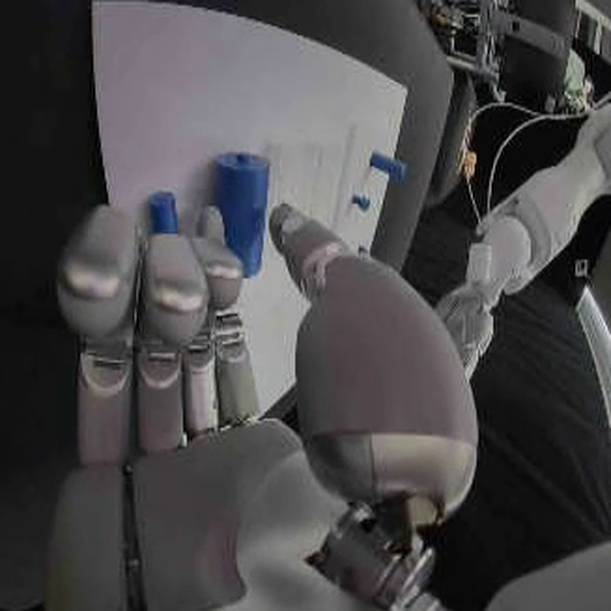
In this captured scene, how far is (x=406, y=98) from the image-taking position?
31.3 centimetres

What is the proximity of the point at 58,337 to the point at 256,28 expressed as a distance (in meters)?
0.191

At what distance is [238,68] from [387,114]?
0.234 metres

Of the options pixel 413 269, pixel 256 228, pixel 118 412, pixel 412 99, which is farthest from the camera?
pixel 413 269

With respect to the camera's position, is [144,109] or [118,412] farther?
[144,109]

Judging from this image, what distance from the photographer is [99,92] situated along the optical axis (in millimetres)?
67

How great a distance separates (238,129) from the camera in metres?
0.135

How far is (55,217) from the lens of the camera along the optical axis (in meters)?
0.077

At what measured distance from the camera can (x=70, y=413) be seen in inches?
4.80

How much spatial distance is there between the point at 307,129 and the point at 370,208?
0.632 ft

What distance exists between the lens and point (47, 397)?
10.3 centimetres

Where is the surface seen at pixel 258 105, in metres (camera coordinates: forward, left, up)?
(0.138, 0.027, 0.102)

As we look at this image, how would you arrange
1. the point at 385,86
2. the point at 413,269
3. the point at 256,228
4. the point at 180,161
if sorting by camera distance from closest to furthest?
the point at 180,161 < the point at 256,228 < the point at 385,86 < the point at 413,269

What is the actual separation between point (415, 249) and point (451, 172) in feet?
1.772

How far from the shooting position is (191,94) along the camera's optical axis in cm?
10.3

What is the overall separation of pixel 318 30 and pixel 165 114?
13.2 centimetres

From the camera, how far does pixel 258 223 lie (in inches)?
5.71

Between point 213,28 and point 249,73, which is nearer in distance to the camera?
point 213,28

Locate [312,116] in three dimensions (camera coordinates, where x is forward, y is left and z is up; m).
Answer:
(0.179, -0.010, 0.120)

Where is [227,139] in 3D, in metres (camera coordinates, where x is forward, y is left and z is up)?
(0.132, 0.045, 0.080)

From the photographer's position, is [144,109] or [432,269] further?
[432,269]

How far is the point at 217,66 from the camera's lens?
10.6 centimetres

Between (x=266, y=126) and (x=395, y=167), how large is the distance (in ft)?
0.564
